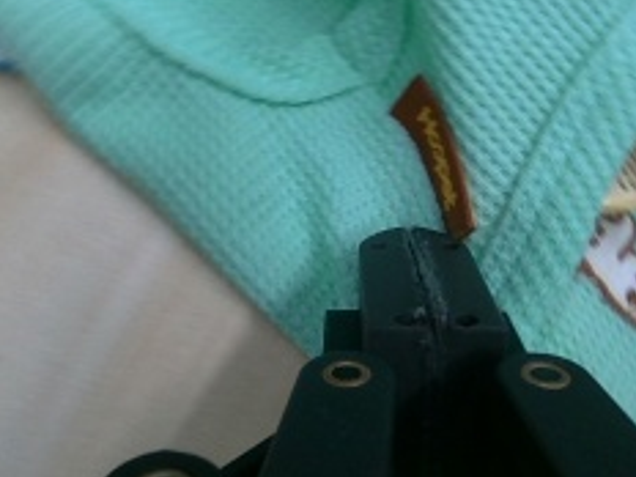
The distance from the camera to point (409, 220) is 9.9 centimeters.
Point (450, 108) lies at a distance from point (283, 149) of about 3.1 centimeters.
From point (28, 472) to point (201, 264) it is 4.4 centimeters.
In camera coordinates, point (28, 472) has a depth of 10.0 centimeters.
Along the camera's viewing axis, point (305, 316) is 9.4 centimeters out.
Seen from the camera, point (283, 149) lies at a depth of 10.9 centimeters.
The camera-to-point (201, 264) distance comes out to 11.4 centimeters.
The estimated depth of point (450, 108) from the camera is 9.6 centimeters.
